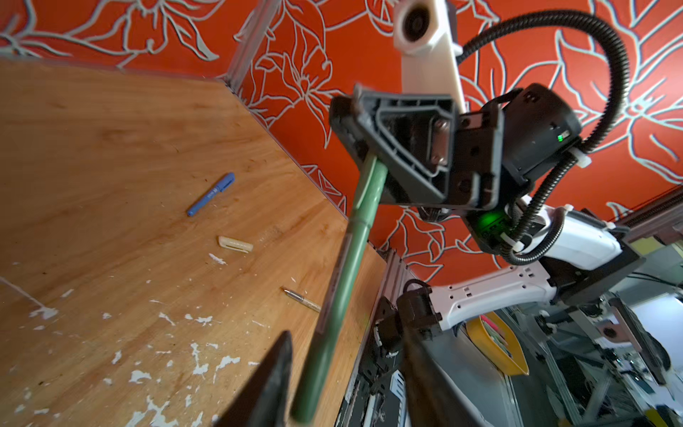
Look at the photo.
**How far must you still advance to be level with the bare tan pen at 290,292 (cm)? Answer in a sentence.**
The approach depth from the fingertips to the bare tan pen at 290,292 is about 26.1cm.

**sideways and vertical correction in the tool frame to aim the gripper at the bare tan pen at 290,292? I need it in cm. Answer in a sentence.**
Aligning the claw with the bare tan pen at 290,292 in the gripper's own frame takes 9.8cm left and 23.8cm down.

